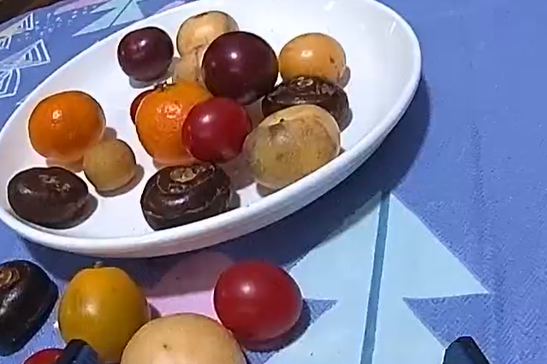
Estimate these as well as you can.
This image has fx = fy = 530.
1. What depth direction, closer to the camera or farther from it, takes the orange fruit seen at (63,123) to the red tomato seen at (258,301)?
closer
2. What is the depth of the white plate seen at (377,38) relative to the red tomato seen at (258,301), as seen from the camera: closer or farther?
farther
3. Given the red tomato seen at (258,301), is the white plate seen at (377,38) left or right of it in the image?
right
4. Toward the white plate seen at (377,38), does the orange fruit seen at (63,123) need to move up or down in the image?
up
